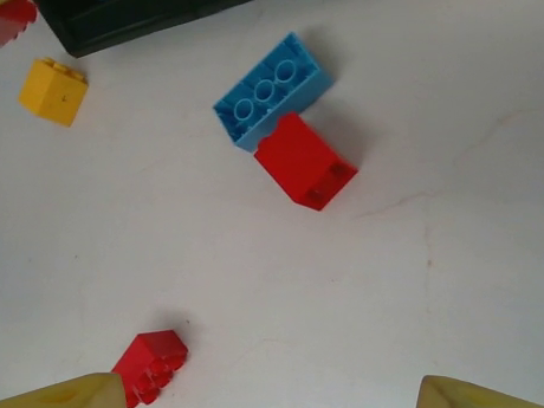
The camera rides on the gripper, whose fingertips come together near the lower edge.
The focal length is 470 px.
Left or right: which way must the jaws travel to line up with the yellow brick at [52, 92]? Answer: Left.
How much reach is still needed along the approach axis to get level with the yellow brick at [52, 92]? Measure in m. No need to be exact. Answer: 0.30 m.
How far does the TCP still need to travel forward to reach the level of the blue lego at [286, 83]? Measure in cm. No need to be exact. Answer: 20 cm.
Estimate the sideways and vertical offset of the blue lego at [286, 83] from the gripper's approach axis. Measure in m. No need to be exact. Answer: 0.01 m right, 0.03 m up.
